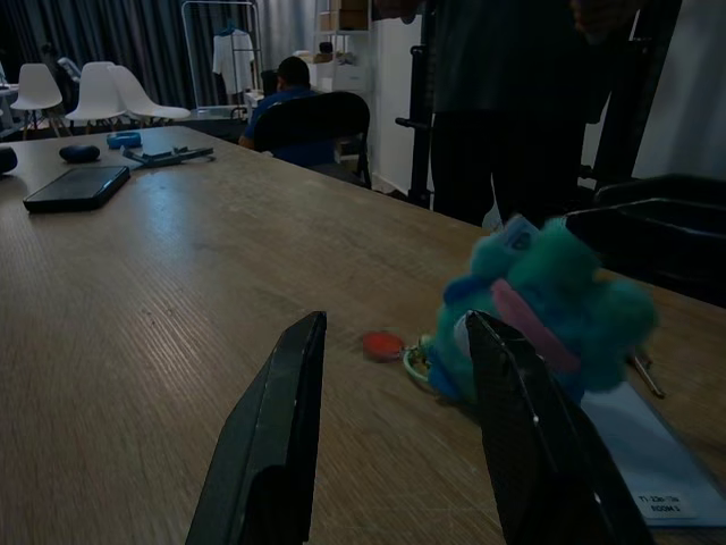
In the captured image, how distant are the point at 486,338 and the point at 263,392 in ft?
0.158

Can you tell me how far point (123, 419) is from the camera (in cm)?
22.7

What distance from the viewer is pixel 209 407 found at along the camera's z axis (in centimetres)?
23.6

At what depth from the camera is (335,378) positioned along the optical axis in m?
0.258

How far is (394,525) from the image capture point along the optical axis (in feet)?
0.582

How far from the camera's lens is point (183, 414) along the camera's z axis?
229 millimetres

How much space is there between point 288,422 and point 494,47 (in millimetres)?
949

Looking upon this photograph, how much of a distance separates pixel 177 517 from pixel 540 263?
0.580 ft

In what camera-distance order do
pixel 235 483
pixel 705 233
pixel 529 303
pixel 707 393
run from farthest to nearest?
pixel 707 393
pixel 529 303
pixel 705 233
pixel 235 483

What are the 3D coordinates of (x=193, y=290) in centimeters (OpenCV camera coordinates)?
(-13.3, 1.0, 35.1)

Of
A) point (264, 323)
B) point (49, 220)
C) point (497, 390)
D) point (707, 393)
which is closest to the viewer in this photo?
point (497, 390)

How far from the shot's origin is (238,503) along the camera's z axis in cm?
6.1

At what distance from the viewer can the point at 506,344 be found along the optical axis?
9.1 centimetres

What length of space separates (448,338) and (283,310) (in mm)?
139

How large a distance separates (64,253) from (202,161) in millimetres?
380

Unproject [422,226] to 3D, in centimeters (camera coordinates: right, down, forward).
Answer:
(5.4, -5.2, 48.2)

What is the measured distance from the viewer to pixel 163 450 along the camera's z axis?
0.210 metres

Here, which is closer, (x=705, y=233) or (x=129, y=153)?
(x=705, y=233)

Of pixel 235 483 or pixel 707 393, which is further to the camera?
pixel 707 393

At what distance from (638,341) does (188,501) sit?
0.193 metres

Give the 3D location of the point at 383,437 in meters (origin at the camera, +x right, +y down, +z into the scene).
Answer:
(0.006, 0.075, 0.218)

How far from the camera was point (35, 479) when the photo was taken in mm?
196

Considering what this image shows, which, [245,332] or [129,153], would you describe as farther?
[129,153]
